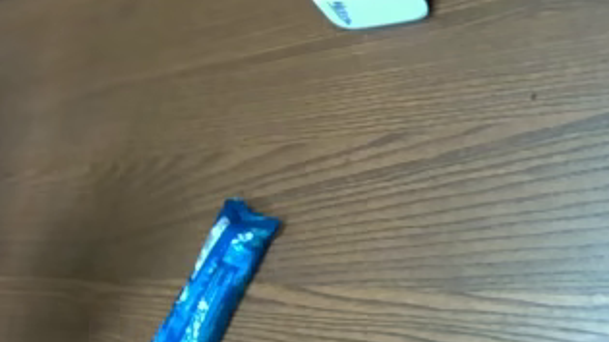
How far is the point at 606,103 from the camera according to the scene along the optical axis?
1.311 ft

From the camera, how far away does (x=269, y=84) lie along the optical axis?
22.74 inches

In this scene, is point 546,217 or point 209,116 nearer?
point 546,217

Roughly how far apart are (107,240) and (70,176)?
10.6 cm

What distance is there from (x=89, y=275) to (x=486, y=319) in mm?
418

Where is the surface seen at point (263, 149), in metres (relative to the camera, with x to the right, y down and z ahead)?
(-0.034, -0.019, 0.563)

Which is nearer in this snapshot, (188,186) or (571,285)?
(571,285)

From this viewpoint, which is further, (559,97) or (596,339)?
(559,97)

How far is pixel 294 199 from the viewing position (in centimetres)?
53.0

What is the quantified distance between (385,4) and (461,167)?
141 mm

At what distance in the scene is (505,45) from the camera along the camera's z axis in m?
0.451

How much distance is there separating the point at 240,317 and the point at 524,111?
0.935 feet

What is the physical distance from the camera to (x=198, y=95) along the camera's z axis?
62.8cm

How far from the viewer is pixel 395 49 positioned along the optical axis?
0.507 metres

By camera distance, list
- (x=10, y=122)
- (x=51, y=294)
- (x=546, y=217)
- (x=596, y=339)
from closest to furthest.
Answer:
1. (x=596, y=339)
2. (x=546, y=217)
3. (x=51, y=294)
4. (x=10, y=122)

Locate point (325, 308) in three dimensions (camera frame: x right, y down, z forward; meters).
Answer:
(0.018, 0.106, 0.488)

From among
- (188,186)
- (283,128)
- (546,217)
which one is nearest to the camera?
(546,217)

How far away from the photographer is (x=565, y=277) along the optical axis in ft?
1.279

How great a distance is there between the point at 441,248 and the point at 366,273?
64mm

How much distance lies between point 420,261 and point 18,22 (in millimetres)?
673

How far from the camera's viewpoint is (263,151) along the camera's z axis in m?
0.562

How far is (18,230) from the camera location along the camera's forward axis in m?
0.748

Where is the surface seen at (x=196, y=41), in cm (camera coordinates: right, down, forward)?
(-10.8, -13.2, 65.0)
